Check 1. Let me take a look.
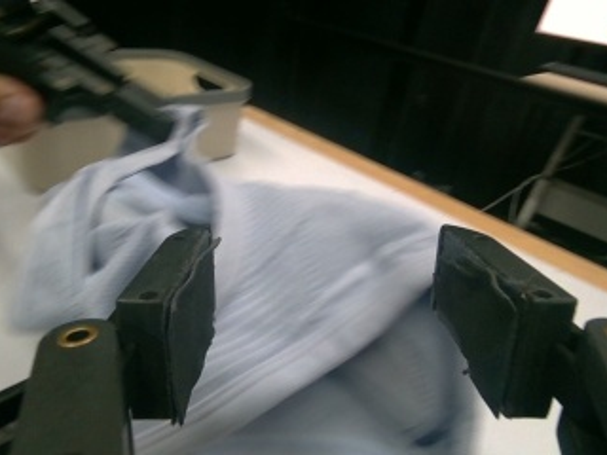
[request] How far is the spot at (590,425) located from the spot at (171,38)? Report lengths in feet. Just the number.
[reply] 4.9
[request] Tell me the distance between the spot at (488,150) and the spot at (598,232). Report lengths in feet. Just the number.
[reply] 2.0
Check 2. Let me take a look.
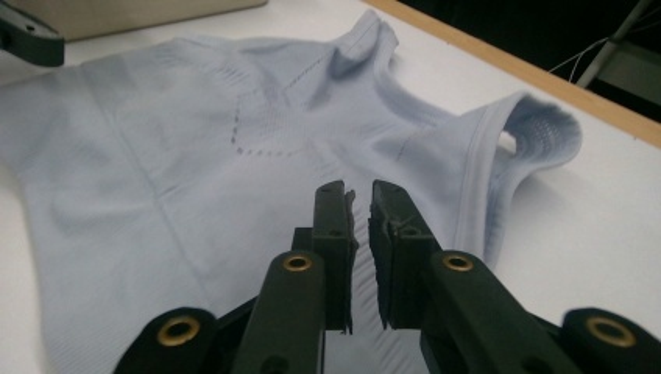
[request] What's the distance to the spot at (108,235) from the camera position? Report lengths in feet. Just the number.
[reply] 0.6
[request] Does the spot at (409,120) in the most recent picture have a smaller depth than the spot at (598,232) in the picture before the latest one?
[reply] Yes
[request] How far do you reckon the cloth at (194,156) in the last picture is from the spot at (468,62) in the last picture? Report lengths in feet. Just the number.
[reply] 1.0
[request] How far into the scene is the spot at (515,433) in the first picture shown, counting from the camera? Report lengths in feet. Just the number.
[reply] 0.8
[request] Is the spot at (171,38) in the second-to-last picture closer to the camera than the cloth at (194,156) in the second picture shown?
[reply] No
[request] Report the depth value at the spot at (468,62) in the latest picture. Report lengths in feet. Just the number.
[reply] 1.2
